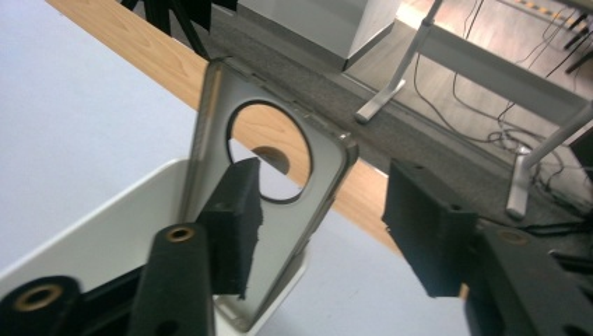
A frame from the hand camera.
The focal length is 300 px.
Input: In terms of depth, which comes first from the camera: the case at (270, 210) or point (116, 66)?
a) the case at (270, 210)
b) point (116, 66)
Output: a
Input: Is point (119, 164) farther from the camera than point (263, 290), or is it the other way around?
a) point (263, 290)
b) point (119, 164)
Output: b
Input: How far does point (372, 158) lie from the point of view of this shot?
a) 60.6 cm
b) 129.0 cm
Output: b
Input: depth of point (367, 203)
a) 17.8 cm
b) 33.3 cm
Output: b
